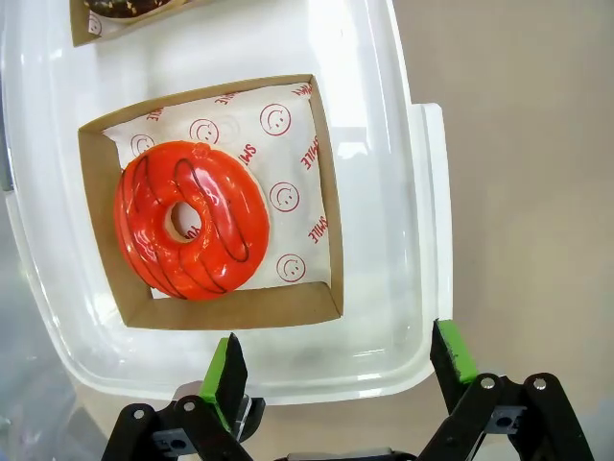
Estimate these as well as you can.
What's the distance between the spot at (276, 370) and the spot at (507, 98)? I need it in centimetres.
roughly 23.4 cm
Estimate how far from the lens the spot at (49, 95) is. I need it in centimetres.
roughly 19.0 cm
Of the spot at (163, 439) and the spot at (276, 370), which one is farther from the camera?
the spot at (276, 370)
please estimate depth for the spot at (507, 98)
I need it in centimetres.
roughly 18.3 cm
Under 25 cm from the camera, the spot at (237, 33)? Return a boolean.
true
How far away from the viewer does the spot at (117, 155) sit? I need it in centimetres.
roughly 19.9 cm
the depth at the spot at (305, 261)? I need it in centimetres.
roughly 21.4 cm
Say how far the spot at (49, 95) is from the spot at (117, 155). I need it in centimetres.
roughly 8.3 cm
